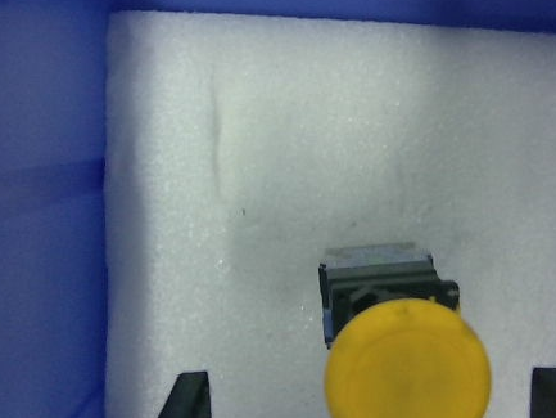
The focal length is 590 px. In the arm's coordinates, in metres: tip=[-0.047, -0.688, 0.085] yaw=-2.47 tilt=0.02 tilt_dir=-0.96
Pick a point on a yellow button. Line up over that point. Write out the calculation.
Yellow button: pixel (407, 381)
Spot straight below the gripper: (366, 391)
Error right in the image ≈ 0.008 m
Error up in the image ≈ 0.012 m
Image right, in the arm's axes = (cos(yaw), sin(yaw)) = (cos(-2.47), sin(-2.47)) = (-0.783, -0.622)
Image up, in the arm's axes = (-sin(yaw), cos(yaw)) = (0.622, -0.783)
Move = error right × image right + error up × image up = 0.008 × (-0.783, -0.622) + 0.012 × (0.622, -0.783) = (0.001, -0.014) m
New position = tip + move = (-0.047, -0.688) + (0.001, -0.014) = (-0.046, -0.702) m
Length of the move = √(0.001² + (-0.014)²) = 0.014 m
Lined up before the move (within 0.02 m)? 0.014 < 0.02, so yes
